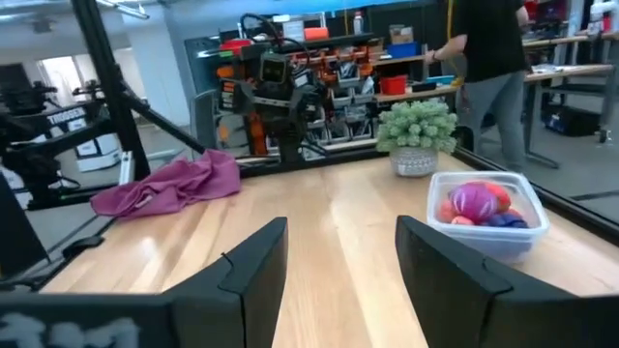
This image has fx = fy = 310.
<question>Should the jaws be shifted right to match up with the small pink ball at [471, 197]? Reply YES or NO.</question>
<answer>YES</answer>
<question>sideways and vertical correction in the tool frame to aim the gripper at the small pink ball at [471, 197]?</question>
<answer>19.1 cm right and 10.8 cm down.</answer>
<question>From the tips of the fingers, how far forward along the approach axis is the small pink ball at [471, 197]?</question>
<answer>26.4 cm forward.</answer>
